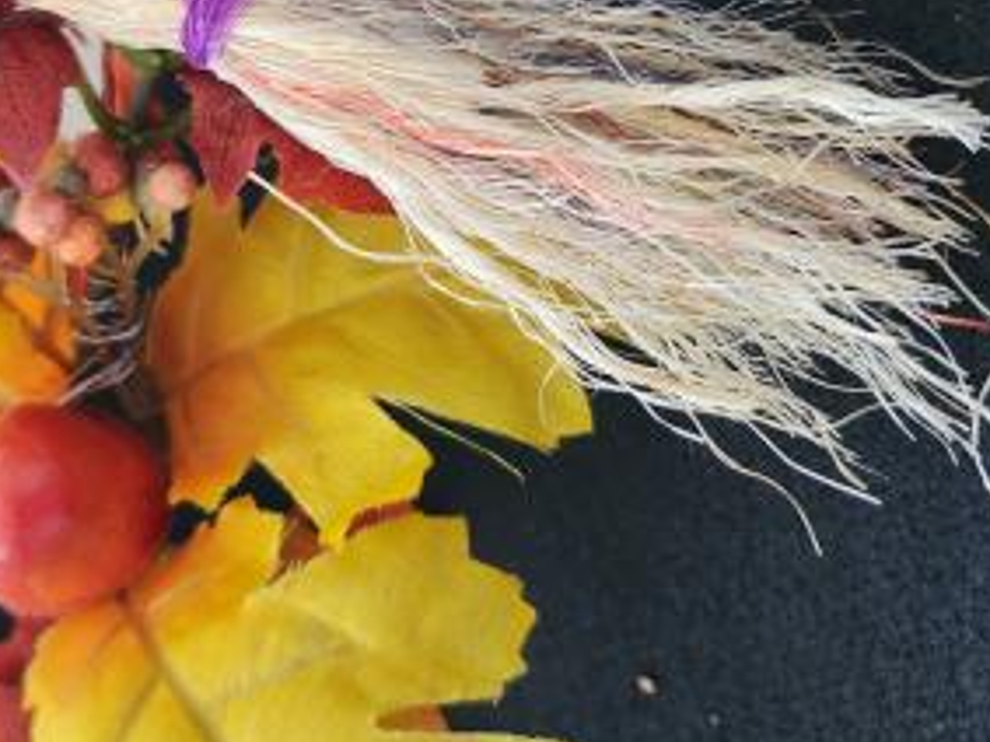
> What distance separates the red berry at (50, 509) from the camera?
I'd say 366 millimeters.
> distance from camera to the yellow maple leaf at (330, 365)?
It's roughly 359 millimeters from the lens.
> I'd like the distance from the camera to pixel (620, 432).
About 408 millimeters.
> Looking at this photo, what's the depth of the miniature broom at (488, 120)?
321 millimeters, roughly.
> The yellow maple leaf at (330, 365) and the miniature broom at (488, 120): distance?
Around 55 millimeters.
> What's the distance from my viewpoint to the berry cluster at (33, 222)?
Depth: 348 millimeters.
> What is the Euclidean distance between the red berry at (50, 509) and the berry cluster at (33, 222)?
Around 45 millimeters, point to point.
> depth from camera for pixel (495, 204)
Close to 326 millimeters.
